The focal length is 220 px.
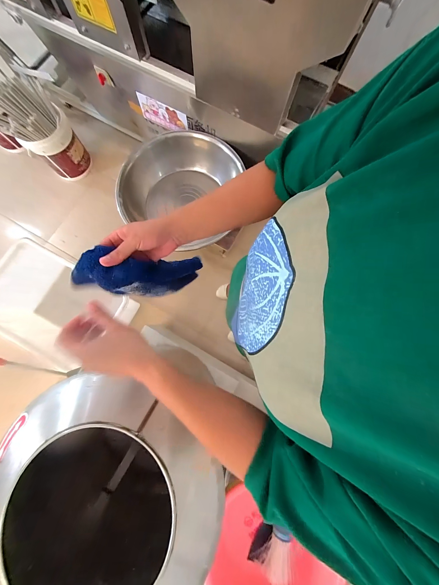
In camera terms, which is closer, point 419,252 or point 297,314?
point 419,252

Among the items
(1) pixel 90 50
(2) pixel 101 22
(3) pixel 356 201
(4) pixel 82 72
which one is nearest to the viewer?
(3) pixel 356 201

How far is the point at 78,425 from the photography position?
41.3 centimetres

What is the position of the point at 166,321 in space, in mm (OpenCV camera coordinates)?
(-306, 153, 1233)

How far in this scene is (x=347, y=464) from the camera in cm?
17.3

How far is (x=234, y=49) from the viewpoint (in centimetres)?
65.2

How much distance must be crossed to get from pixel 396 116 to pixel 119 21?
115.9cm

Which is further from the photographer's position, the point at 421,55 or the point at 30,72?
the point at 30,72

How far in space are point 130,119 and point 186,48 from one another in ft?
1.591

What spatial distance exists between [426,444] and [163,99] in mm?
1407

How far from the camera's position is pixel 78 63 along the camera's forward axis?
1.050 meters

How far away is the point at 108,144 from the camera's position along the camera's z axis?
1.481m

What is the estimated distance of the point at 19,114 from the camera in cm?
103.8

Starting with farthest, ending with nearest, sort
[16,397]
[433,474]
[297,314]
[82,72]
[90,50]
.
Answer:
[16,397], [82,72], [90,50], [297,314], [433,474]

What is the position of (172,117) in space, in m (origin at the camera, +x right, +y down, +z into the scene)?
(-0.249, -0.931, 1.061)

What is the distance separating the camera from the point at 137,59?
83.3cm

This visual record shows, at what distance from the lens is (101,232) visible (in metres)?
1.420

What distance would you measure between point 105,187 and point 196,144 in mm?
785

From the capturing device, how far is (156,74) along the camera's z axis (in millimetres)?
881

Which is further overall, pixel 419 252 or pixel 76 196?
pixel 76 196

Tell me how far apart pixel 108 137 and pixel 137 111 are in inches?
18.83

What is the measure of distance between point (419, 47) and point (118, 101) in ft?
5.119

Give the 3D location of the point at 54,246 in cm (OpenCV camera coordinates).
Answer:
(-104.5, -30.4, 131.6)
